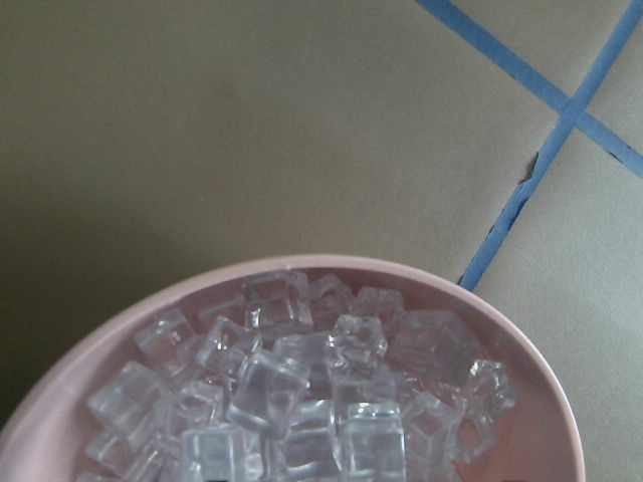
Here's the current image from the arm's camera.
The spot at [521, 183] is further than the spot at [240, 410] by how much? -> 82 millimeters
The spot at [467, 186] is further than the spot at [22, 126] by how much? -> 44 millimeters
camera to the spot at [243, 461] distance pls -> 171 millimeters
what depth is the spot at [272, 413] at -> 170 millimeters
